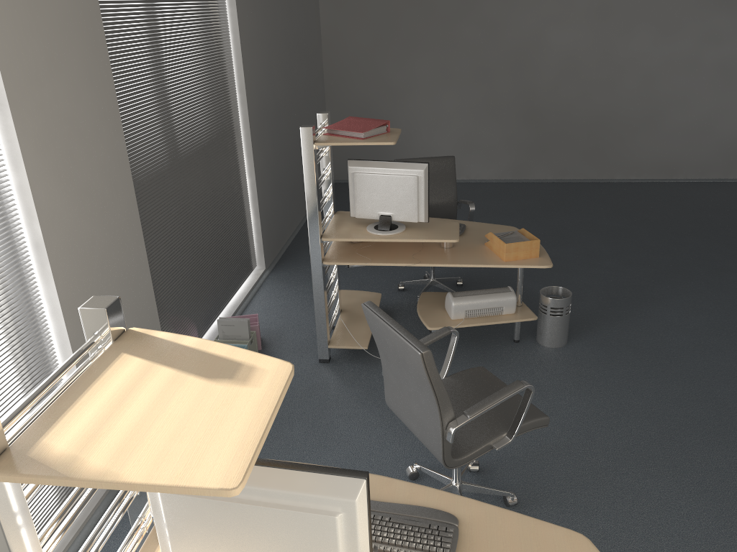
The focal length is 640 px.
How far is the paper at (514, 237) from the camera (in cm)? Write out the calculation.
Opposite edges: (493, 234), (530, 240)
Real size: about 23.0 cm
Size in the image = sqrt((530 - 493)^2 + (240 - 234)^2) = 37 px
Distance = focal length * real size / size in the image = 640 * 23.0 / 37 = 397.8 cm
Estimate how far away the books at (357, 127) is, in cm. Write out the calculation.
Opposite edges: (327, 125), (389, 131)
Real size: about 37.9 cm
Size in the image = sqrt((389 - 327)^2 + (131 - 125)^2) = 62 px
Distance = focal length * real size / size in the image = 640 * 37.9 / 62 = 391.2 cm
